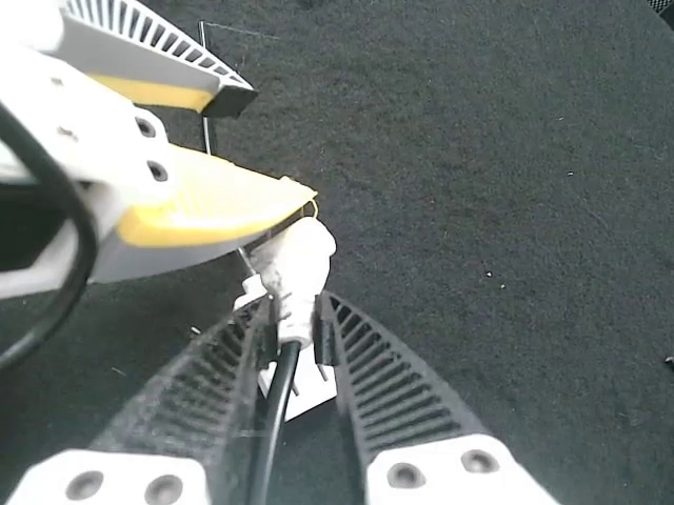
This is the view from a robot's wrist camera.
(1) What's the spatial distance between the white two-prong plug seen at column 302, row 254 and the surface at column 437, row 275, in inches?
Solution: Approximately 4.3 inches
(2) I need to know which is nearer the camera, the white two-prong plug seen at column 302, row 254 or the surface at column 303, row 48.
Solution: The white two-prong plug seen at column 302, row 254
(3) What's the depth of the surface at column 614, row 422 in this frame, in inches?
Solution: Approximately 8.7 inches
(4) Given 4.9 inches, is the surface at column 514, row 152 nearer the camera than that?
Solution: No
(5) If you stretched a string from the surface at column 514, row 152 straight to the surface at column 472, row 243, how long would it be, in inches?
Solution: Approximately 2.5 inches
